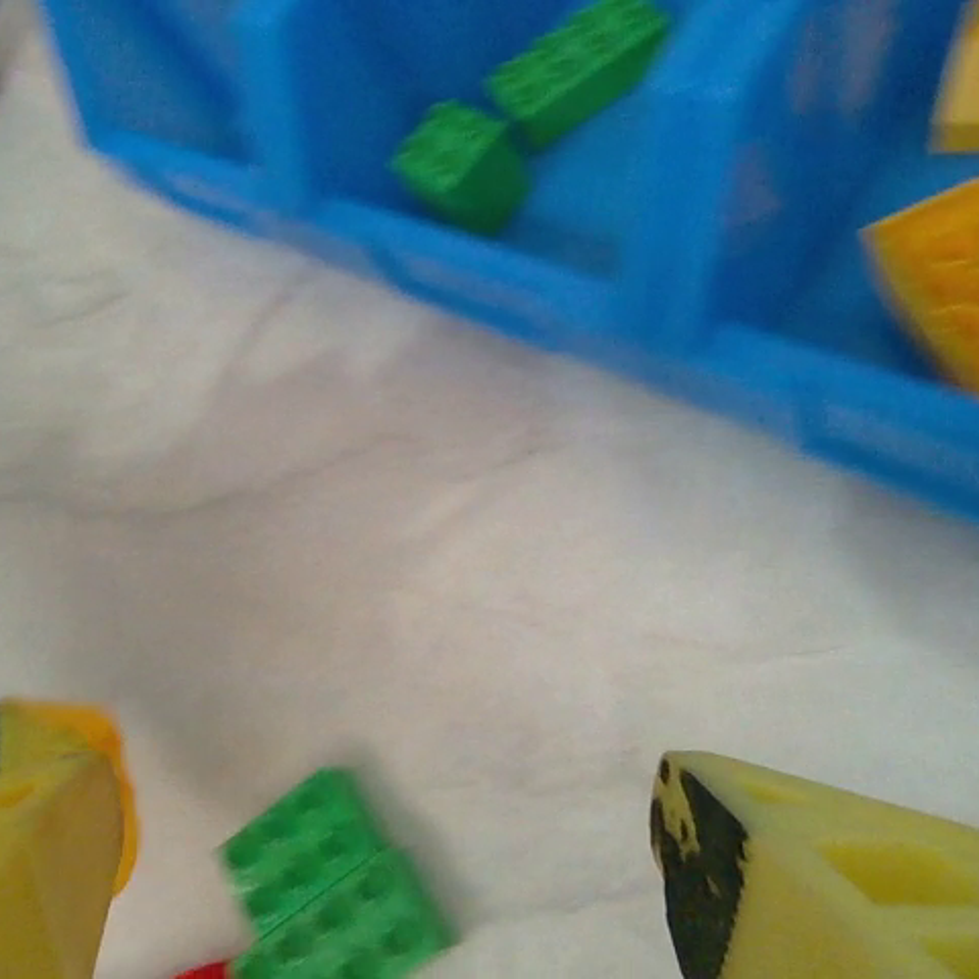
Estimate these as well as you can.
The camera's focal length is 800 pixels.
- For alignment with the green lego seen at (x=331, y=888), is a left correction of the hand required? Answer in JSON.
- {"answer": true}
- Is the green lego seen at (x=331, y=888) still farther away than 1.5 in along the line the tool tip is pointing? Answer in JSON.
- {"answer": true}
